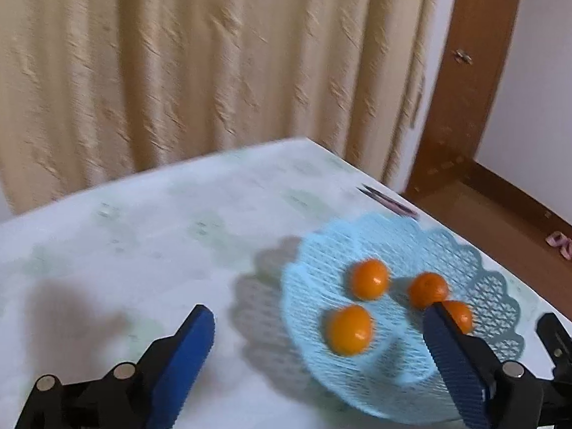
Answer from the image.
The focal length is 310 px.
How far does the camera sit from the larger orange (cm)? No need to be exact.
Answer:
23
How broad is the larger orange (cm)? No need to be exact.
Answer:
4
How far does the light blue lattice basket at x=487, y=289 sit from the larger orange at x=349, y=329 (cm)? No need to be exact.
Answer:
15
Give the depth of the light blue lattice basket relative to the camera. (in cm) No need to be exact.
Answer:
27
